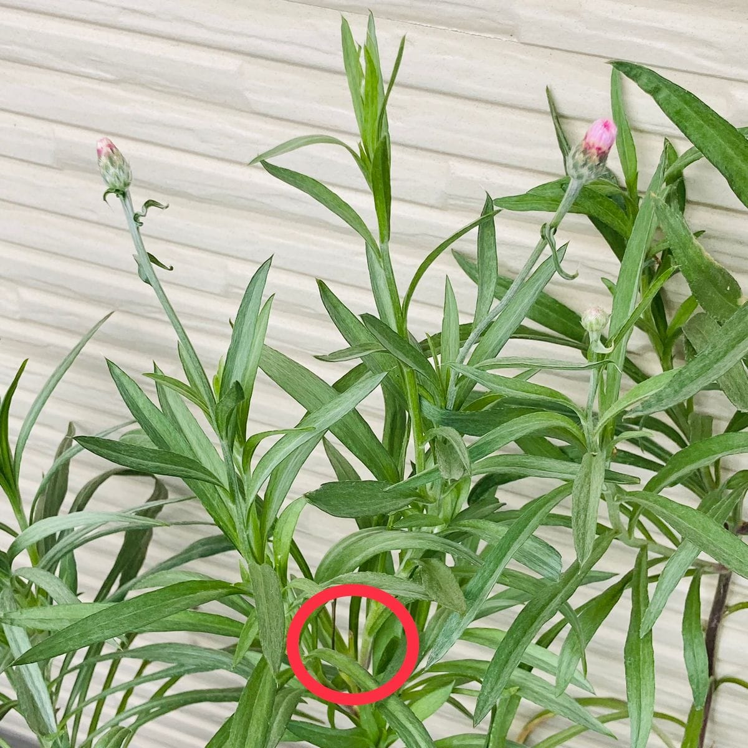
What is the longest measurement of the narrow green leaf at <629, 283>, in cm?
7.5

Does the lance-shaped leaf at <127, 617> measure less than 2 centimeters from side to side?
yes

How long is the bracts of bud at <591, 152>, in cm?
1.7

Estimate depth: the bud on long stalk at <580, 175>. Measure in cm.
31.1

